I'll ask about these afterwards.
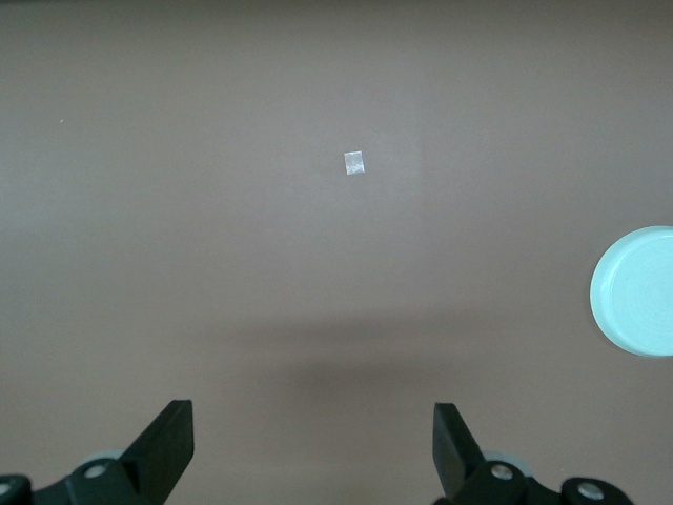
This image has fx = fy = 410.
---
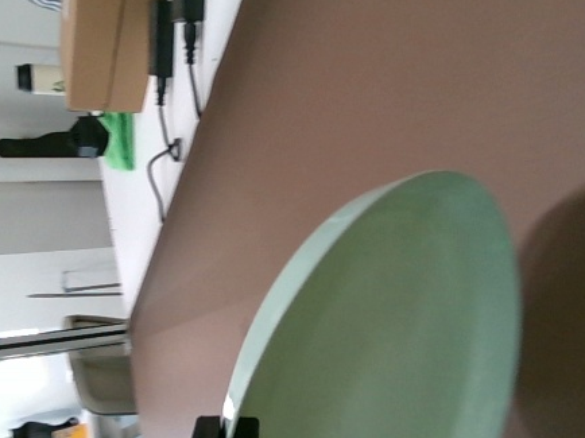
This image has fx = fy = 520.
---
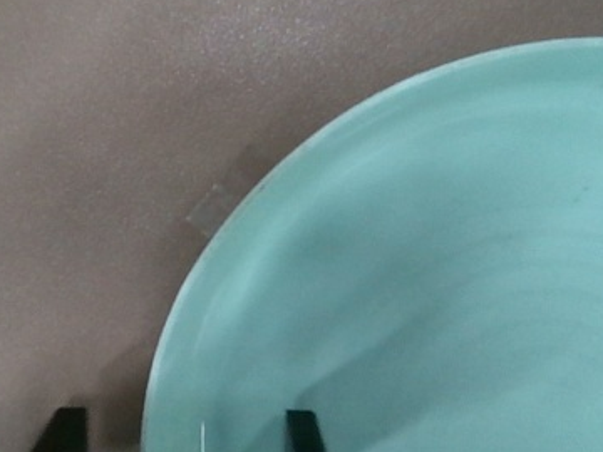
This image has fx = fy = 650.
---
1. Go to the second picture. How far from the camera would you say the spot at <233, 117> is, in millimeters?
About 556 millimeters
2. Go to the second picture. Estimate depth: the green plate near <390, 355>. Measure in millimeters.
About 200 millimeters
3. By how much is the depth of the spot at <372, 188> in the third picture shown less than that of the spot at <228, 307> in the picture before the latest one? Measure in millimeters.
461 millimeters
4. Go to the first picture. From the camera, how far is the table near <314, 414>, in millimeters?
About 590 millimeters
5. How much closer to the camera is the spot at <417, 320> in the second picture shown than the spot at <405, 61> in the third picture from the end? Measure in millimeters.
337 millimeters
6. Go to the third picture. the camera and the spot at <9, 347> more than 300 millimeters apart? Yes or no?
No
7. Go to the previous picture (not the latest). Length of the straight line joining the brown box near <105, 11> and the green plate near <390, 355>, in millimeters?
About 781 millimeters
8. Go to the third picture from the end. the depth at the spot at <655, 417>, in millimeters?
About 570 millimeters
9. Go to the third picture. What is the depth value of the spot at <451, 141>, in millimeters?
About 138 millimeters
